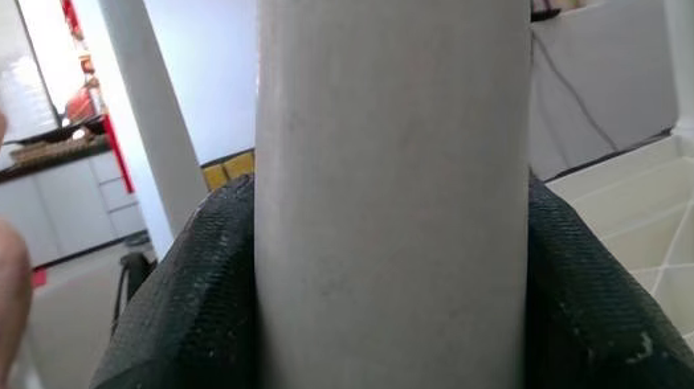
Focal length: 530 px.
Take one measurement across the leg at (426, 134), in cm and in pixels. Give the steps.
Real span ≈ 3.1 cm
Edge pixels: (257, 133), (527, 136)
Span in the image = √((527 − 257)² + (136 − 133)²) = 270 px
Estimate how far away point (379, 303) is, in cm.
5.6
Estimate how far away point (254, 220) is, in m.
0.071
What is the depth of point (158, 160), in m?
0.442
